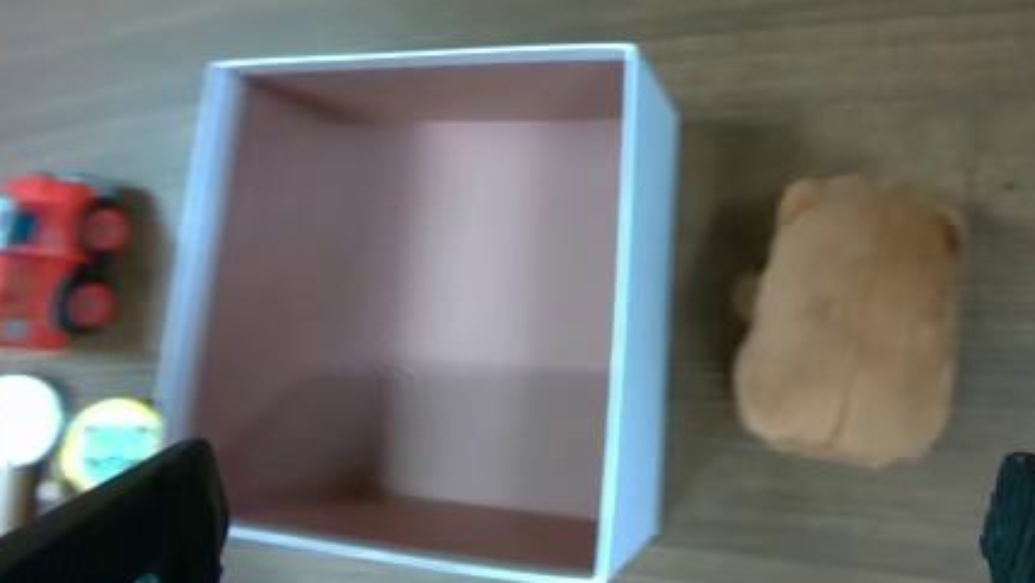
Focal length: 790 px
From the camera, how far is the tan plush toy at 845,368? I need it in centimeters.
27.0cm.

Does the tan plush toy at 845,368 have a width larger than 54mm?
Yes.

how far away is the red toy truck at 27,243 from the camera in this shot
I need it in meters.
0.401m.

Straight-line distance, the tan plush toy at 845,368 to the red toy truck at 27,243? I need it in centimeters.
40.7cm.

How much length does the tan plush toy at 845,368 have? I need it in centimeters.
10.5cm.

